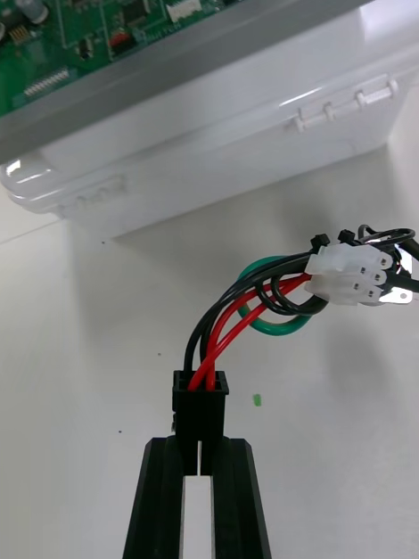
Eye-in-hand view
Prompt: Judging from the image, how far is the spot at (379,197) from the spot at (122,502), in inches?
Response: Roughly 11.5 inches.

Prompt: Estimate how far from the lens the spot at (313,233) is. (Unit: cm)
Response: 26.4 centimetres.

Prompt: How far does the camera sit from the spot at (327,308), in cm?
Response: The camera is 25.1 centimetres from the spot at (327,308).

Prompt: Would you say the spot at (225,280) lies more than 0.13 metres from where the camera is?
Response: Yep.

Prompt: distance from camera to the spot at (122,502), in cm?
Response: Around 25.6 centimetres.

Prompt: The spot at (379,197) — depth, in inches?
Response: I'd say 10.1 inches.

